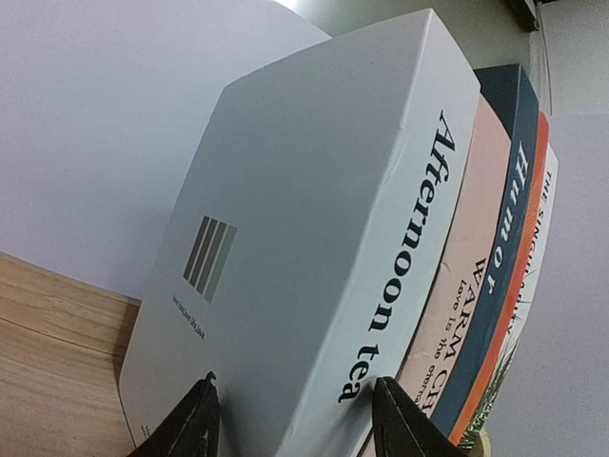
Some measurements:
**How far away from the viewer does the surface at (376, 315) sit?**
8.5cm

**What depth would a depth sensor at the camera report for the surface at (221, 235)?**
13.3cm

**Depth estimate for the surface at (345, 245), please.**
8.2cm

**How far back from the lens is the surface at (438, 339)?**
10.6cm

